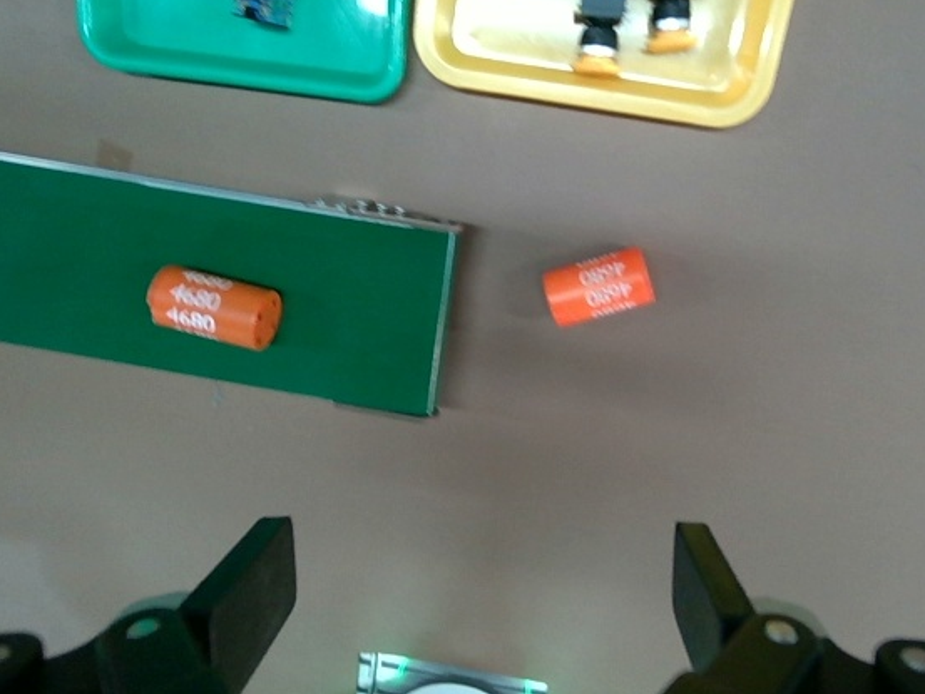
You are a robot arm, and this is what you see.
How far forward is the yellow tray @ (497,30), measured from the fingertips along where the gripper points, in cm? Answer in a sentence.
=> Depth-wise, along the approach, the yellow tray @ (497,30) lies in front of the fingers by 36.1cm.
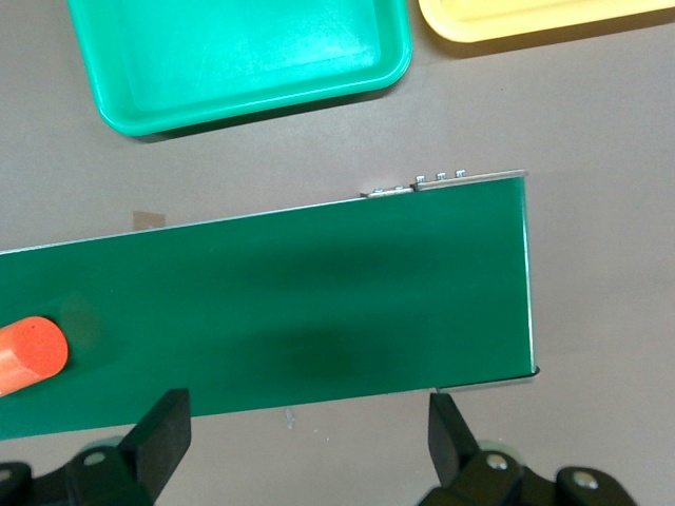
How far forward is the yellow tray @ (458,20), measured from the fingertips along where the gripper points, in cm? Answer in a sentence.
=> Depth-wise, along the approach, the yellow tray @ (458,20) lies in front of the fingers by 18.4cm.
